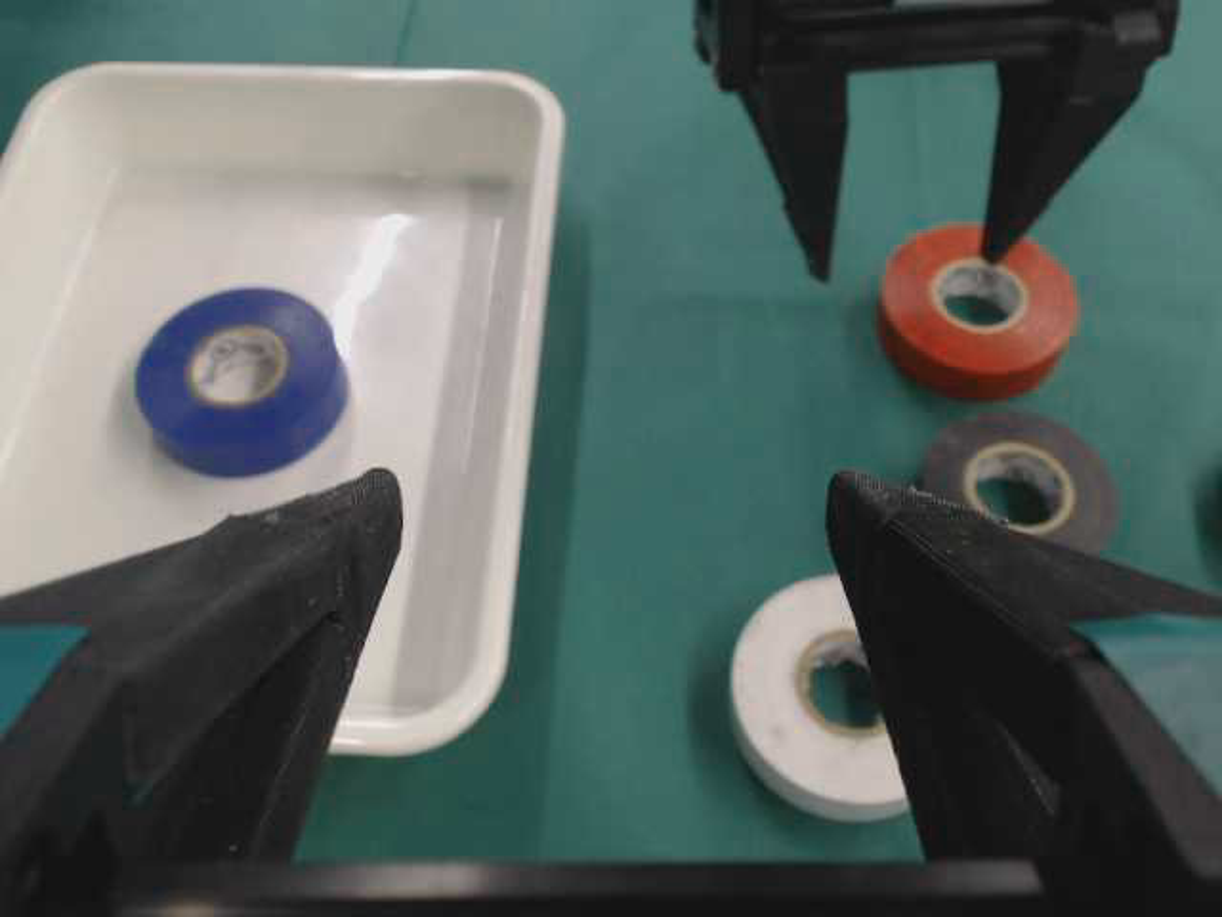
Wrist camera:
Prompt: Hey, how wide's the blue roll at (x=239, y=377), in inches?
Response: approximately 3 in

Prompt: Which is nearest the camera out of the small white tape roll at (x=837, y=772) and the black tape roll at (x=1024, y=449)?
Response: the small white tape roll

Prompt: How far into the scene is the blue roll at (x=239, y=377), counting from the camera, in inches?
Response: approximately 18 in

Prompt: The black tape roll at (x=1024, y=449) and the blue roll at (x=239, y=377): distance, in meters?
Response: approximately 0.29 m

